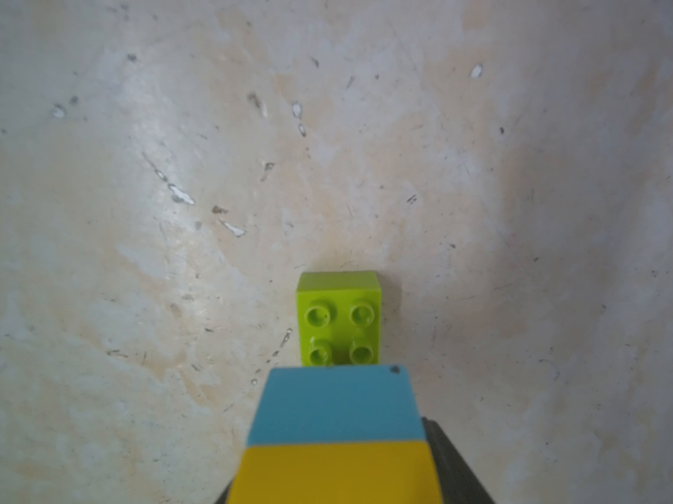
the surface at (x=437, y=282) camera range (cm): 12.3
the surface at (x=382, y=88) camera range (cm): 10.2
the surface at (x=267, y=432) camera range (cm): 6.3
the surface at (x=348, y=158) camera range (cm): 10.9
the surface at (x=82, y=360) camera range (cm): 13.5
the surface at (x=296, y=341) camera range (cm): 13.1
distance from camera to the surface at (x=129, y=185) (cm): 11.3
